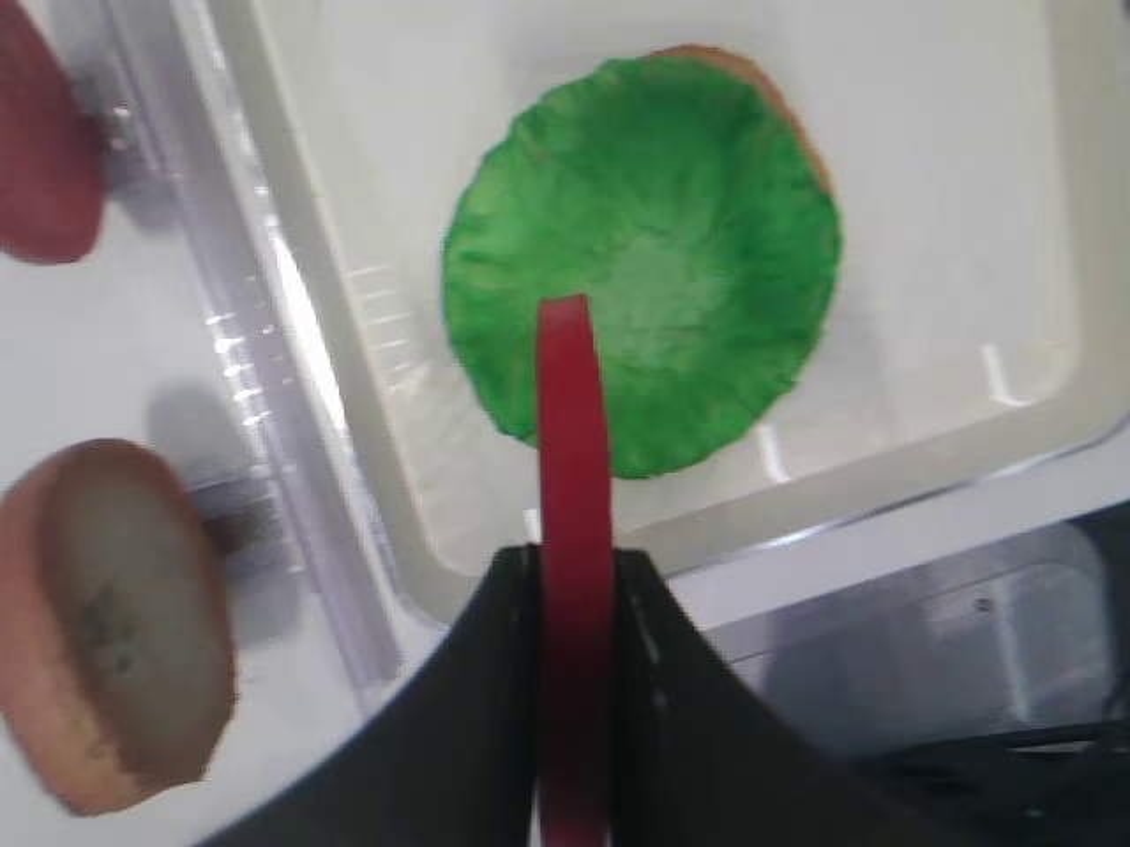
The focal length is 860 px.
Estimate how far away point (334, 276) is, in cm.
27.2
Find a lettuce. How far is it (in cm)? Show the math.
Pixel: (661, 265)
Edge pixels: (465, 367), (815, 169)
Apparent size = √((815 − 465)² + (367 − 169)²) = 402 px
True size ≈ 11.9 cm
Distance from the camera = focal length × true size / apparent size = 860 × 11.9 / 402 = 25.5 cm
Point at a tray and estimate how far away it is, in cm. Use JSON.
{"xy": [989, 212], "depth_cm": 28.1}
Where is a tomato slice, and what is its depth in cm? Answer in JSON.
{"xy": [569, 461], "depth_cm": 10.2}
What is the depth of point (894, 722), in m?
0.323
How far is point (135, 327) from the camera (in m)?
0.274
